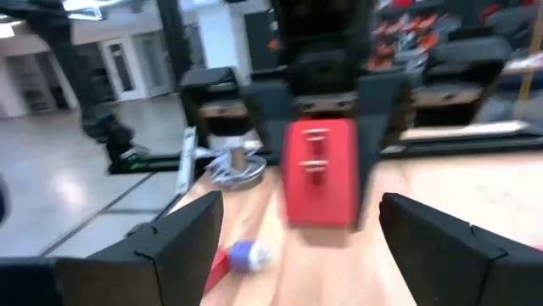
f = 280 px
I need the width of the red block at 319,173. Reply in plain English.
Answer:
From the image, the width of the red block at 319,173 is estimated at 3cm.
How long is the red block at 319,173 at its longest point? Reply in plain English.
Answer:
End to end, the red block at 319,173 spans about 4cm.
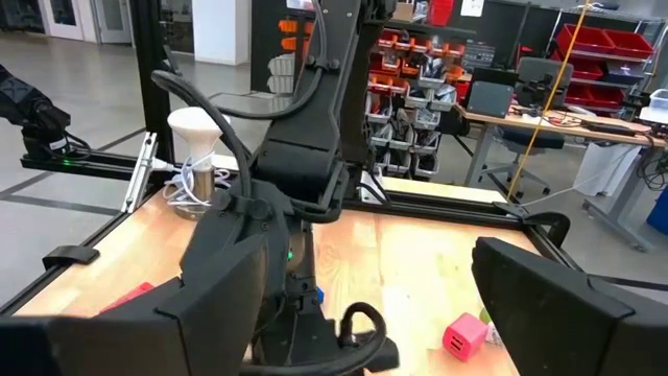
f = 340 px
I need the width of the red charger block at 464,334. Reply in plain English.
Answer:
From the image, the width of the red charger block at 464,334 is estimated at 5cm.
